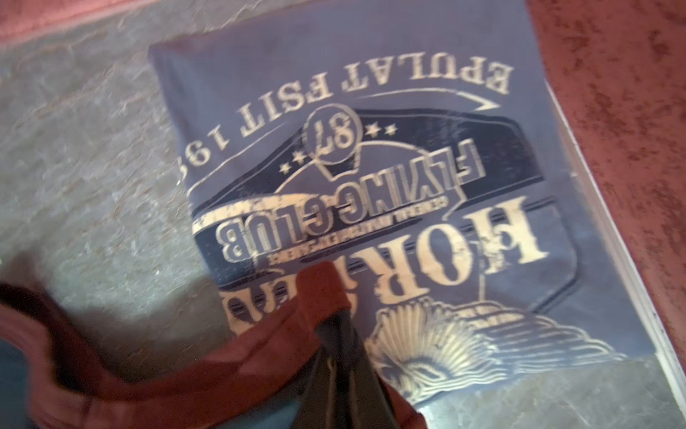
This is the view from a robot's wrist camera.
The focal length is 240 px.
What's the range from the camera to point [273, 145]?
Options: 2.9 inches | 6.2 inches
6.2 inches
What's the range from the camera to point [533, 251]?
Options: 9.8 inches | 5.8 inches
5.8 inches
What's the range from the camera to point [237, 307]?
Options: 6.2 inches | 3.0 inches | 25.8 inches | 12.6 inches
6.2 inches
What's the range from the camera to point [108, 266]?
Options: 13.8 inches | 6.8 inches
6.8 inches
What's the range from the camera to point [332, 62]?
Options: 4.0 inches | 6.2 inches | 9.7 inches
6.2 inches
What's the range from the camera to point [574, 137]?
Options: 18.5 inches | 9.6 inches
9.6 inches
